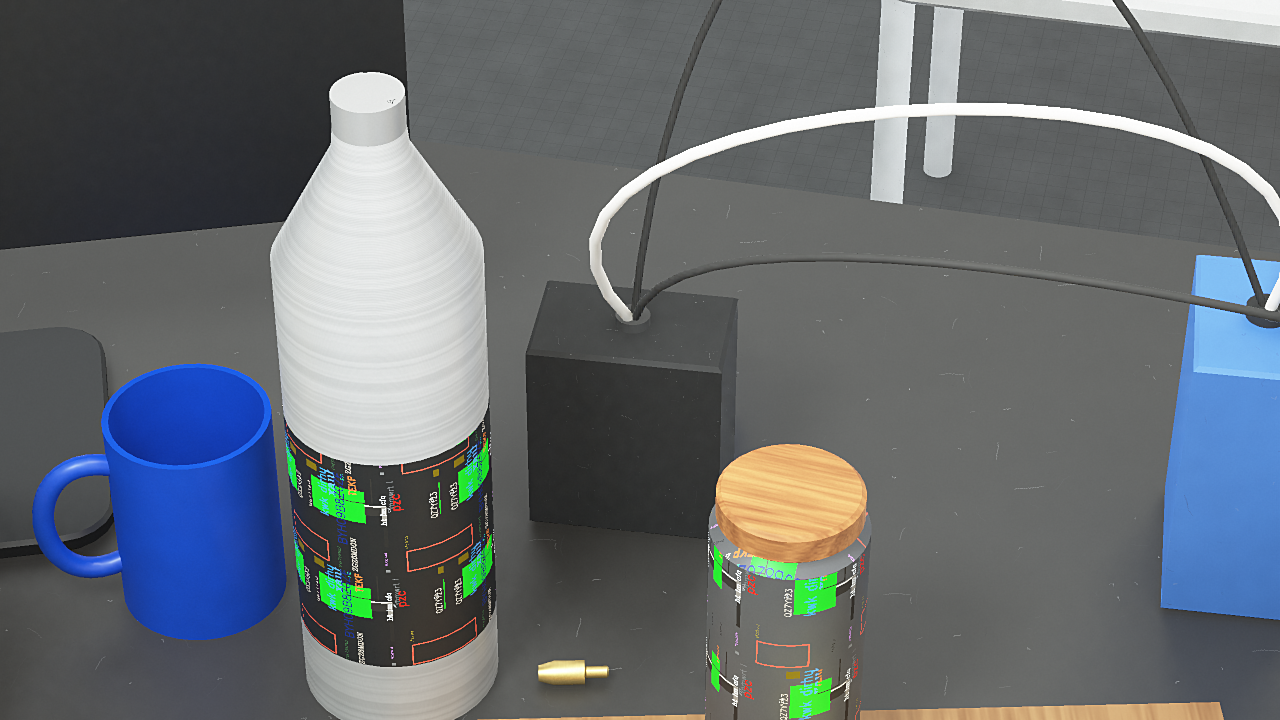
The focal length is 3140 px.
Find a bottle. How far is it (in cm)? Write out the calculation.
Pixel: (387, 422)
Opposite edges: (282, 400), (488, 392)
Span in the image = √((488 − 282)² + (400 − 392)²) = 206 px
Physical span ≈ 8.6 cm
Depth = focal length × physical span ÷ span in the image = 3140 × 8.6 ÷ 206 = 131.1 cm
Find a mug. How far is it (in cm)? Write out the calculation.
Pixel: (183, 516)
Opposite edges: (143, 374), (167, 635)
Span in the image = √((167 − 143)² + (635 − 374)²) = 262 px
Physical span ≈ 12.2 cm
Depth = focal length × physical span ÷ span in the image = 3140 × 12.2 ÷ 262 = 146.2 cm
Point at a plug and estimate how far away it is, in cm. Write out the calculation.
Pixel: (569, 672)
Opposite edges: (538, 672), (608, 672)
Span in the image = 608 − 538 = 70 px
Physical span ≈ 3.2 cm
Depth = focal length × physical span ÷ span in the image = 3140 × 3.2 ÷ 70 = 143.5 cm
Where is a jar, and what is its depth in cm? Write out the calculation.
Pixel: (787, 587)
Opposite edges: (708, 581), (867, 584)
Span in the image = √((867 − 708)² + (584 − 581)²) = 159 px
Physical span ≈ 6.7 cm
Depth = focal length × physical span ÷ span in the image = 3140 × 6.7 ÷ 159 = 132.3 cm
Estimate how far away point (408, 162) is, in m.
1.259
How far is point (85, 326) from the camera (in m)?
1.640
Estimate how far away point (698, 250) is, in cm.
169.5
